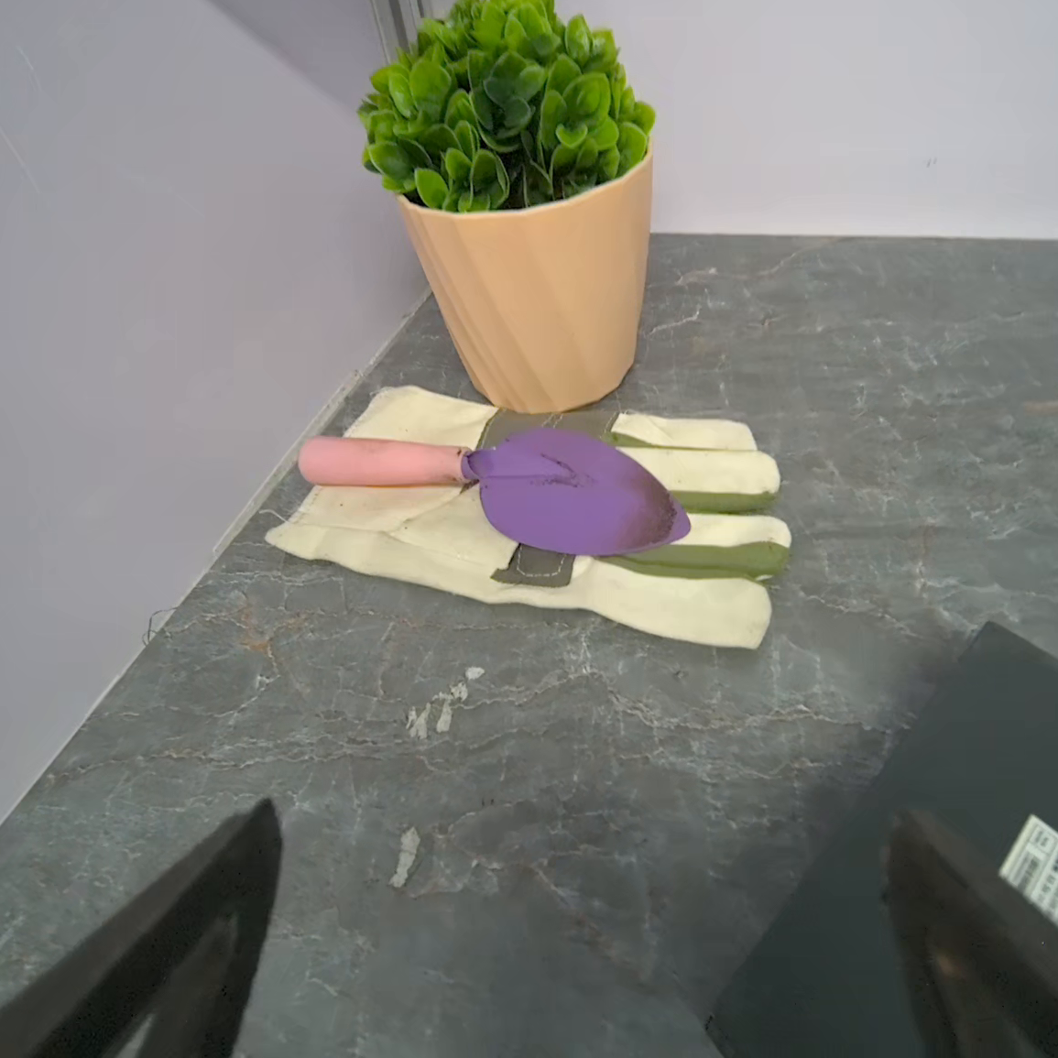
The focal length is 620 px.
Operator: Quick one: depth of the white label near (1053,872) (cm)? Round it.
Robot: ~17 cm
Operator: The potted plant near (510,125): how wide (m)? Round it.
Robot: ~0.13 m
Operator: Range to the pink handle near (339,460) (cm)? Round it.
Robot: ~33 cm
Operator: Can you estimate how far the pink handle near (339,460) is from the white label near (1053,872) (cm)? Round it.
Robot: ~33 cm
